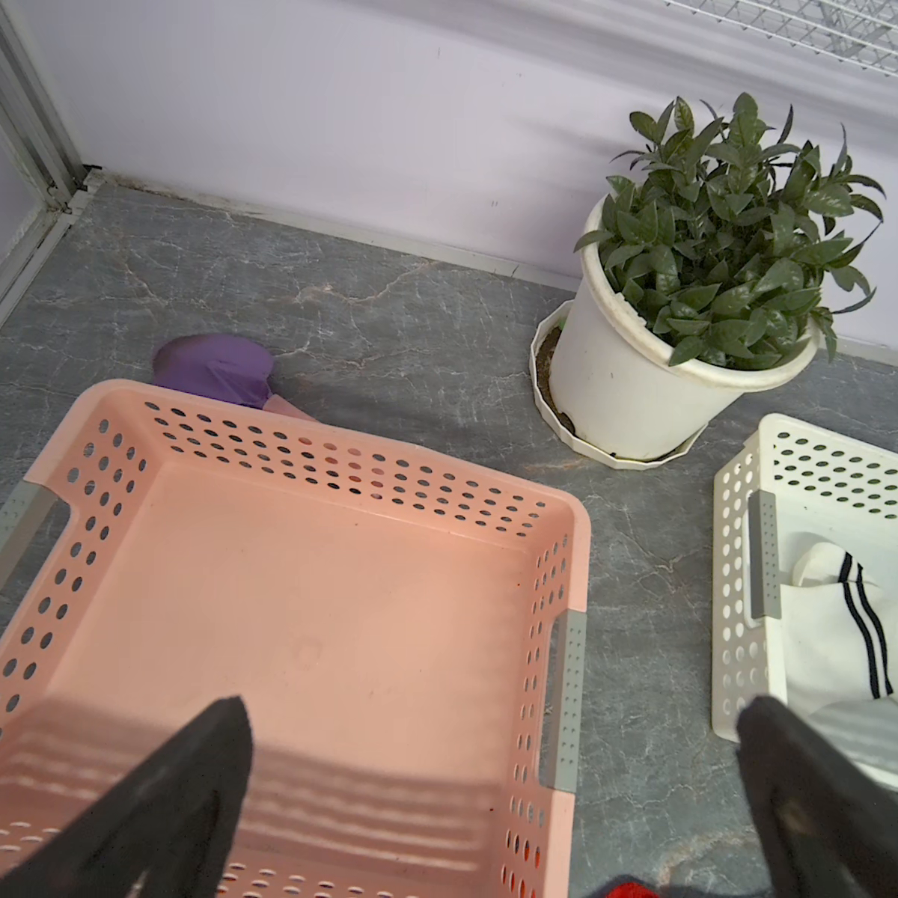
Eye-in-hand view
Q: Does the pink basket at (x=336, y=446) appear on the right-hand side relative to the gripper?
A: no
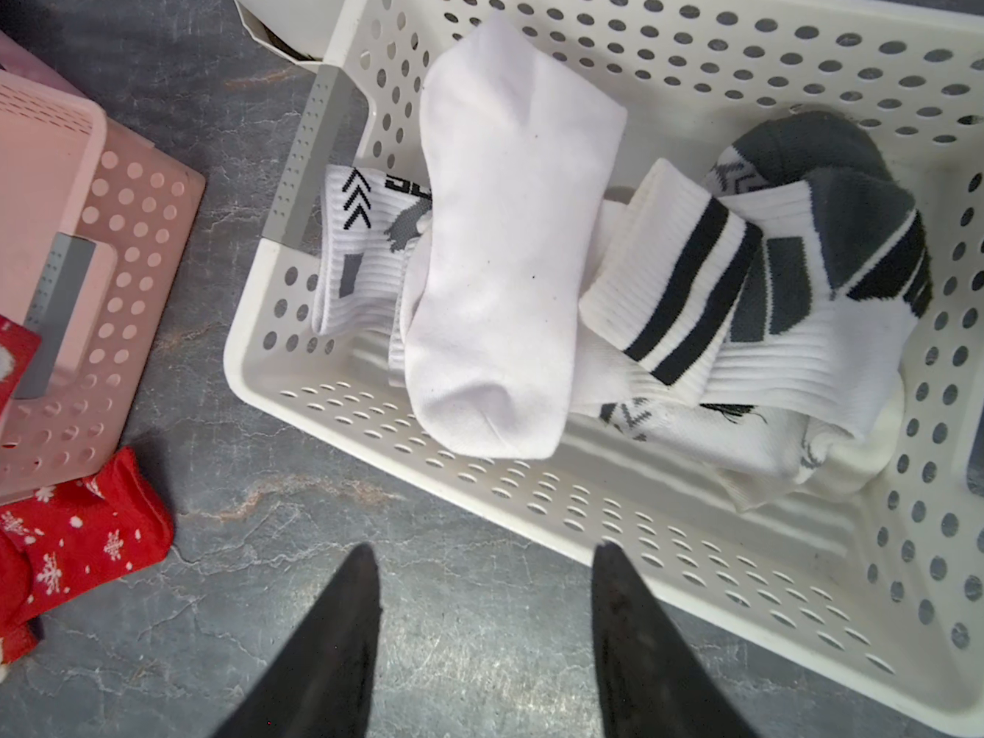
Q: Does the white basket at (x=765, y=630) appear on the right-hand side relative to the gripper?
A: yes
